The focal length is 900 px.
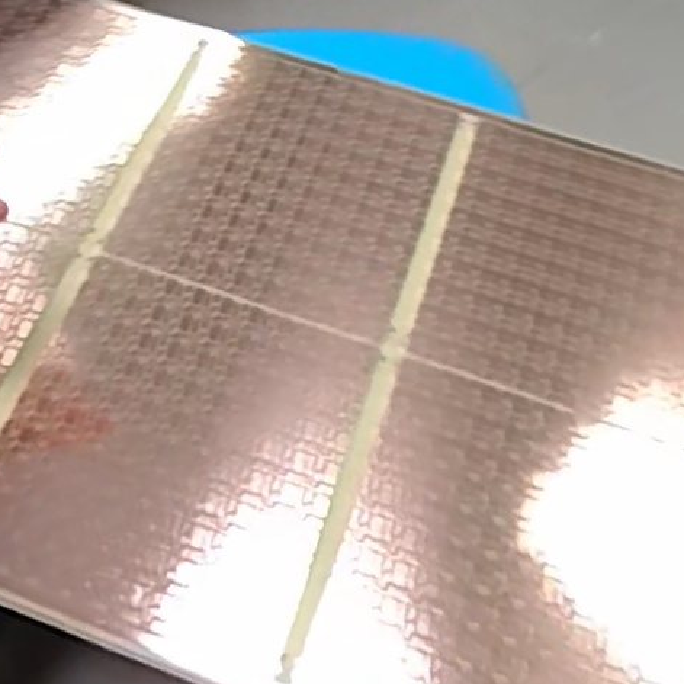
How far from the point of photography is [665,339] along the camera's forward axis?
47.8 centimetres

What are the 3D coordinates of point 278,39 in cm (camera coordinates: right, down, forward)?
(-4.0, -19.4, 55.3)

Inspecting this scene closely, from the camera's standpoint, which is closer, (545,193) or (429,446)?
(429,446)

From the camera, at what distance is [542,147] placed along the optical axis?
52.9 cm

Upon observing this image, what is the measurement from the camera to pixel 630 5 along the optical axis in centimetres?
129.8

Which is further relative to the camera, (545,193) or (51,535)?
(545,193)

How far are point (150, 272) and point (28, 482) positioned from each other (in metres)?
0.12

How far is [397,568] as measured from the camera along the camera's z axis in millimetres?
426

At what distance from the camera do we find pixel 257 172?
50.7 cm

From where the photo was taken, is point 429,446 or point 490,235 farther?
point 490,235

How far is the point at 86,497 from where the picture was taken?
1.421ft

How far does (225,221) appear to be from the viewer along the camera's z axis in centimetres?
49.4

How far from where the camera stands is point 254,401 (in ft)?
1.49

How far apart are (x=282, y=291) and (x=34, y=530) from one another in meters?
0.17

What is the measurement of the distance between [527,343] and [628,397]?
55mm

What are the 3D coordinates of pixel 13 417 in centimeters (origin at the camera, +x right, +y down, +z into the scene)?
(-16.0, 3.5, 44.3)

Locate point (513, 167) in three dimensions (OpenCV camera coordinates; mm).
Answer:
(100, -103, 520)

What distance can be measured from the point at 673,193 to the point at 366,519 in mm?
262

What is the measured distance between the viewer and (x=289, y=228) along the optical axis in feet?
1.62

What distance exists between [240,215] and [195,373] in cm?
9.5

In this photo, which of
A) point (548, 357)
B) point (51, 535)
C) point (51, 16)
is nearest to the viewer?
point (51, 535)

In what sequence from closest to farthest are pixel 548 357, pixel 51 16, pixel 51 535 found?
pixel 51 535 < pixel 548 357 < pixel 51 16

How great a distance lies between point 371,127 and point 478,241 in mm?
96
